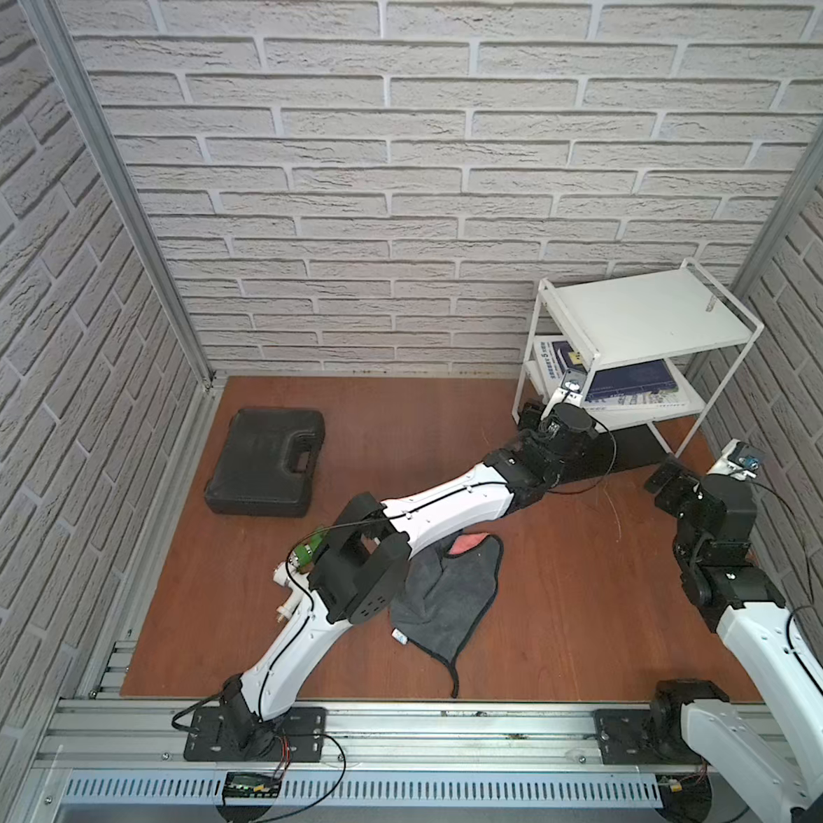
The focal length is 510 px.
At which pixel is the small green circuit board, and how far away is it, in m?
(236, 784), 0.734 m
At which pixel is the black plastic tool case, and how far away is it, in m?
(241, 464), 1.002 m
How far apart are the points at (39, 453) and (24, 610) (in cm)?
22.1
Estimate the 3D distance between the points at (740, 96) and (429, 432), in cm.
80.1
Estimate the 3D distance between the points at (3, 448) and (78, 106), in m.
0.539
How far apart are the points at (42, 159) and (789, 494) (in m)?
1.330
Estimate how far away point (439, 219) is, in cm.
95.9
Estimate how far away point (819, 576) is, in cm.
86.3
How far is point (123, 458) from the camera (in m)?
0.940
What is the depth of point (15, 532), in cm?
68.2
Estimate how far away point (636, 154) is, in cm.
86.8
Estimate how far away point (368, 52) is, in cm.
75.0
